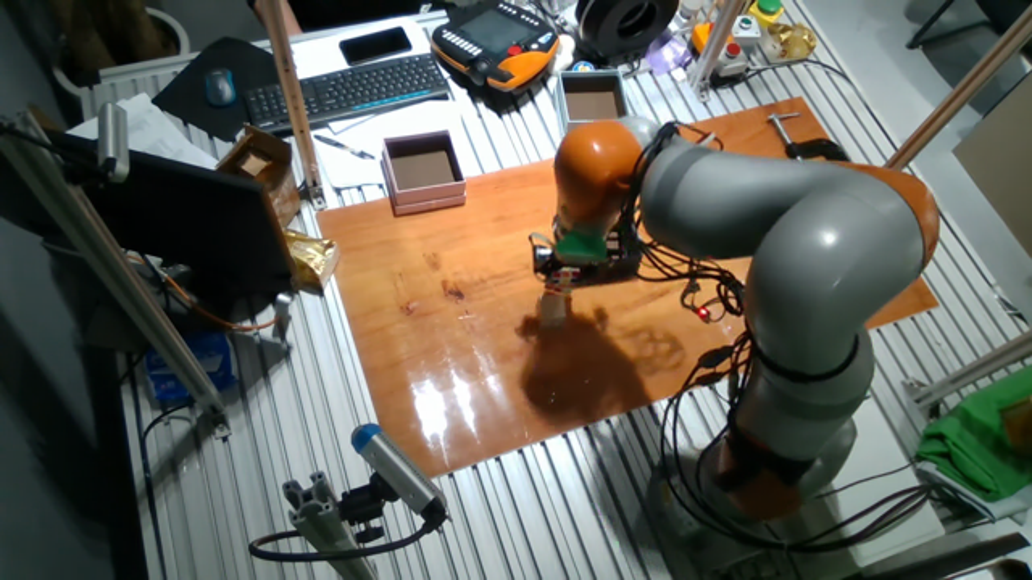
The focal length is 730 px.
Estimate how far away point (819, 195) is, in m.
0.735
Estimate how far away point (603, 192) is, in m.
0.994
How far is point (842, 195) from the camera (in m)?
0.714
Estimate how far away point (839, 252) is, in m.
0.679
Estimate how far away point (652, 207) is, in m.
0.885
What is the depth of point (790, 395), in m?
0.840
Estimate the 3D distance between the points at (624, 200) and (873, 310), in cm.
40.1
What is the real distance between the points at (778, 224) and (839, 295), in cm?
9.3
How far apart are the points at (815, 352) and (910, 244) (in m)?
0.135
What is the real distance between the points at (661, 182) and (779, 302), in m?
0.236
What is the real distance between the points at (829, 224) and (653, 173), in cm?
24.6
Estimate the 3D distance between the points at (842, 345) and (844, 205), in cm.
14.2
